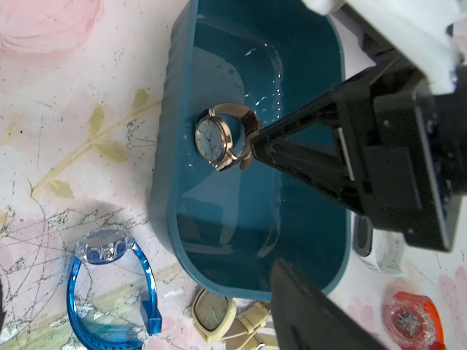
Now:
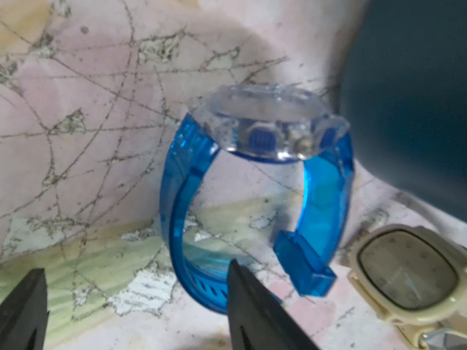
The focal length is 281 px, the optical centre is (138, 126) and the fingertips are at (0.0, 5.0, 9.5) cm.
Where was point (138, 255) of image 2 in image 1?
[61, 335]
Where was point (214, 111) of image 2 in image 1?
[81, 245]
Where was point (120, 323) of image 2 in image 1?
out of view
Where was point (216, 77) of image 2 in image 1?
[88, 226]
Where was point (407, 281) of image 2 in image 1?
[213, 315]
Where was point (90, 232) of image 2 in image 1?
[32, 325]
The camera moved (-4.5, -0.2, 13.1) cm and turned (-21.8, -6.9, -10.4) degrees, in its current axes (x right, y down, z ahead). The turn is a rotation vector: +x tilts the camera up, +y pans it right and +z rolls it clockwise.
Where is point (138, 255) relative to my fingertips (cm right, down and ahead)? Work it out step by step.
Match in image 1: (61, 335)
Lens distortion: small, but non-square pixels can throw off triangulation
Estimated depth ≈ 11.1 cm
Right of the camera ≈ 0.0 cm
Down from the camera ≈ 4.8 cm
From the fingertips = (right, down, depth) − fingertips = (0.0, 4.8, 11.1) − (0.0, 5.0, 9.5) = (0.0, -0.2, 1.6) cm
Between the fingers? no
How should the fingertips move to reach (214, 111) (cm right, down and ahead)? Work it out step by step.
Match in image 1: (81, 245)
Lens distortion: small
Without the rotation = (81, 245) rotated by (21.8, 6.9, 10.4) degrees = (109, 123)
Disparity in x = 109 − 214 = -105 px
Pixels from centre = 109 − 138 = -29 px
Depth = (focal length × move right − pixels from centre × move ahead) ÷ disparity = (281 × (-4.5) − (-29) × 13.1) ÷ (-105) = (-1264.5 − (-379.9)) ÷ (-105) = -884.6 ÷ (-105) = 8.4 cm
Right of the camera = (x − centre x) × depth ÷ focal length = (214 − 138) × 8.4 ÷ 281 = 2.3 cm
Down from the camera = (y − centre y) × depth ÷ focal length = (111 − 126) × 8.4 ÷ 281 = -0.4 cm
From the fingertips = (right, down, depth) − fingertips = (2.3, -0.4, 8.4) − (0.0, 5.0, 9.5) = (2.3, -5.4, -1.1) cm
Between the fingers? no
